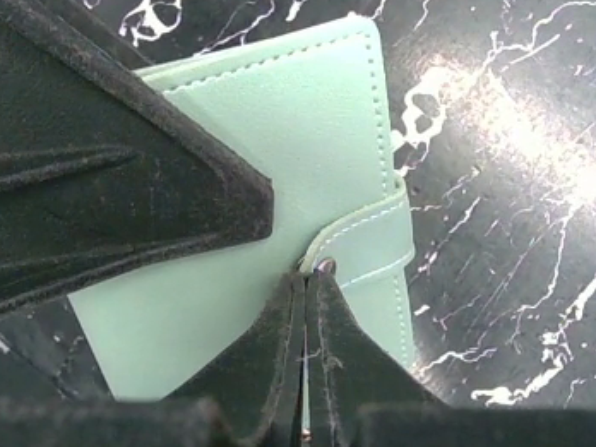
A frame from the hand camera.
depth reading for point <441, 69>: 35.5 centimetres.
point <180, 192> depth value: 13.0 centimetres.
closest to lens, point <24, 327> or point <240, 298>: Point <240, 298>.
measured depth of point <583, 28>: 34.1 centimetres.
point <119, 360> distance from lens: 15.2 centimetres.
